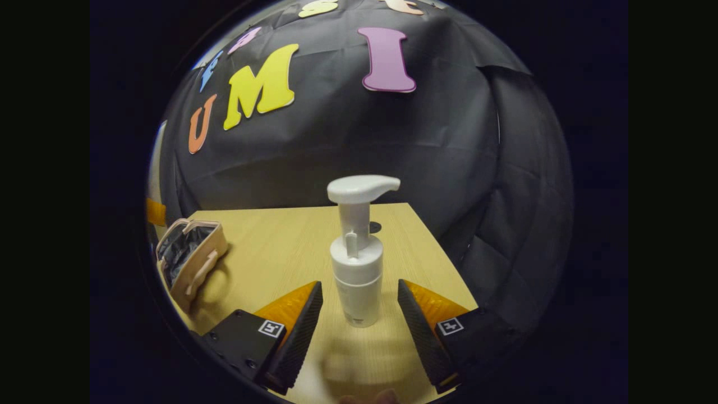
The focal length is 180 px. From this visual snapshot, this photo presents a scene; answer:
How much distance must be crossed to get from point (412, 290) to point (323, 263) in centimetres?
22.4

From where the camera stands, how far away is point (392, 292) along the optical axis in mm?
236

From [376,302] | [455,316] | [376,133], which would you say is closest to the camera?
[455,316]

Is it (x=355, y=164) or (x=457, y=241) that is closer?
(x=355, y=164)

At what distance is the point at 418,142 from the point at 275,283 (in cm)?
53.0

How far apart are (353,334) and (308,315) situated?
0.438 feet

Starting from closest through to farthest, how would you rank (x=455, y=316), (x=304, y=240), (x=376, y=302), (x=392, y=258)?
(x=455, y=316) < (x=376, y=302) < (x=392, y=258) < (x=304, y=240)

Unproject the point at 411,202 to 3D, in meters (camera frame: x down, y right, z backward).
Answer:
(-0.006, 0.163, -0.547)

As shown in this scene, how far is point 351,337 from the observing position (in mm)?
162

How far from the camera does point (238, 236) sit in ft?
1.282

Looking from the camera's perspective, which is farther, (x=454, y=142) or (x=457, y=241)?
(x=457, y=241)

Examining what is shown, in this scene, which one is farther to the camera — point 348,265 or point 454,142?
point 454,142

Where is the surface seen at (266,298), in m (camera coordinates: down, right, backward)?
(0.175, -0.155, -0.218)

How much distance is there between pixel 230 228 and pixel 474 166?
829 mm

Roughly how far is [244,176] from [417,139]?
59.0 centimetres

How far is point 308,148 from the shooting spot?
0.479 m

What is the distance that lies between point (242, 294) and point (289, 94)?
1.951 feet

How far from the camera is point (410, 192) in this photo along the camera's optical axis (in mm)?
532

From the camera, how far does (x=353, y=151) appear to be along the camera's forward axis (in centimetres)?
48.0

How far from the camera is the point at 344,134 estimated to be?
45.9 cm

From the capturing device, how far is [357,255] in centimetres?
12.6

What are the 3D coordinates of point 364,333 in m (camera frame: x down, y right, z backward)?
(0.188, 0.006, -0.169)

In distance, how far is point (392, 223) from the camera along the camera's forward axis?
432 millimetres
